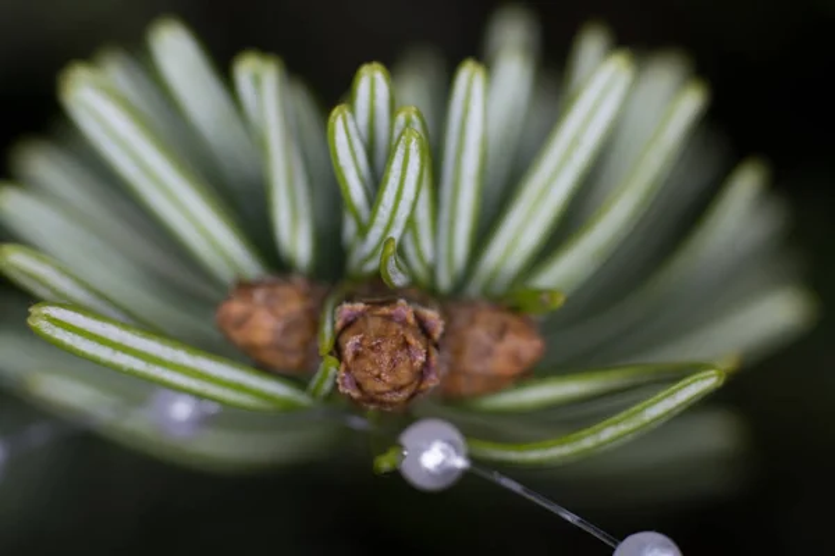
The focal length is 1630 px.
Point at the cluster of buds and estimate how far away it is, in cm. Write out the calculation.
Pixel: (384, 338)
Edge pixels: (217, 319), (540, 357)
Apparent span = sqrt((540 - 217)^2 + (357 - 319)^2) = 325 px
Real span: about 1.8 cm
Depth = focal length * real span / apparent span = 1630 * 1.8 / 325 = 9.0 cm
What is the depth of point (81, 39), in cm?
11.9
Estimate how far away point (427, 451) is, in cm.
8.5
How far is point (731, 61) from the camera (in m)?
0.12
